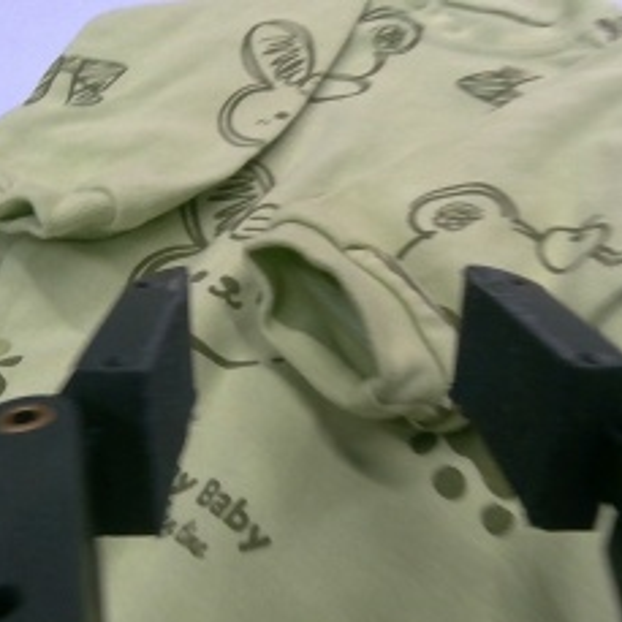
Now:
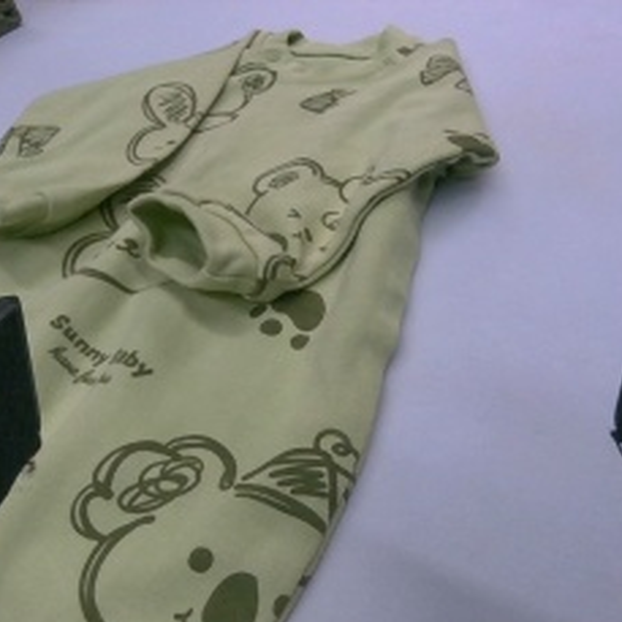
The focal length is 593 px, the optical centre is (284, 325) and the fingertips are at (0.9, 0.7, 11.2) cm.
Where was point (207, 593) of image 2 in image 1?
out of view
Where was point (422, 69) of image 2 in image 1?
out of view
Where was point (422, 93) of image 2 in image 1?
out of view
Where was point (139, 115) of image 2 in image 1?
[237, 64]
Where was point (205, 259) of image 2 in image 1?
[370, 367]
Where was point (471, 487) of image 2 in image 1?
out of view
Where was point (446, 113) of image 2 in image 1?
out of view
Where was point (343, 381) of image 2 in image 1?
out of view
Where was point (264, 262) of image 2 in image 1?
[451, 376]
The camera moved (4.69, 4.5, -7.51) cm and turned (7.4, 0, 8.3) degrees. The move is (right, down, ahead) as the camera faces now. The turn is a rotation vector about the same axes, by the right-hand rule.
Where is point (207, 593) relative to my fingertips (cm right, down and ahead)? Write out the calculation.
Match in image 1: out of view, so can't triangulate
Estimated depth ≈ 13.9 cm
Right of the camera = (x − centre x) × depth ÷ focal length = (207 − 284) × 13.9 ÷ 593 = -1.8 cm
Down from the camera = (y − centre y) × depth ÷ focal length = (593 − 325) × 13.9 ÷ 593 = 6.3 cm
From the fingertips = (right, down, depth) − fingertips = (-1.8, 6.3, 13.9) − (0.9, 0.7, 11.2) = (-2.7, 5.6, 2.7) cm
Between the fingers? no
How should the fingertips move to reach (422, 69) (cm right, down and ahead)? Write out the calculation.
Match in image 1: out of view, so can't triangulate
Estimated depth ≈ 29.3 cm
Right of the camera ≈ 6.9 cm
Down from the camera ≈ -12.8 cm
From the fingertips = (right, down, depth) − fingertips = (6.9, -12.8, 29.3) − (0.9, 0.7, 11.2) = (6.0, -13.5, 18.1) cm
Between the fingers? no
